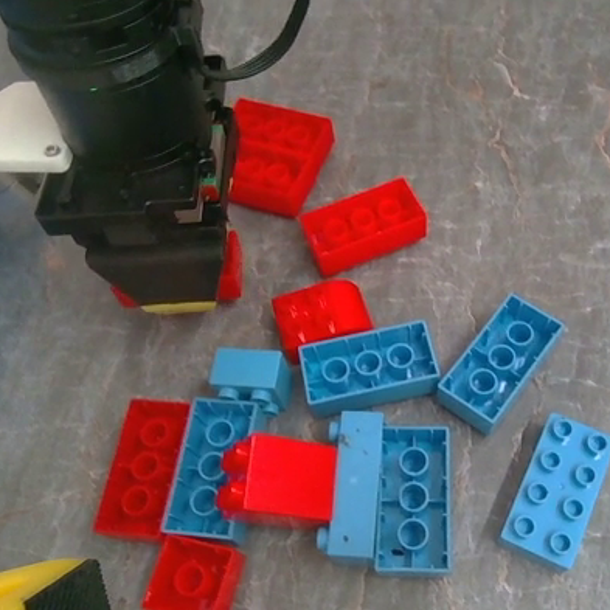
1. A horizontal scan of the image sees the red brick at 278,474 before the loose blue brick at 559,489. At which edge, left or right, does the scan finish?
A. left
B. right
B.
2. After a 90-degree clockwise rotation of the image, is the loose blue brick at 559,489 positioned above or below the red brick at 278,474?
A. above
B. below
B.
